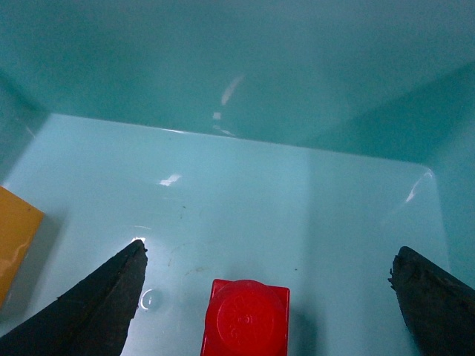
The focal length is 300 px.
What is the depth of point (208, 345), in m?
0.096
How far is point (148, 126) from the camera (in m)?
0.206
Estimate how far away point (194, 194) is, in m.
0.180
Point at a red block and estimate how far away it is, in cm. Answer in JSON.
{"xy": [245, 319], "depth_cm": 9.3}
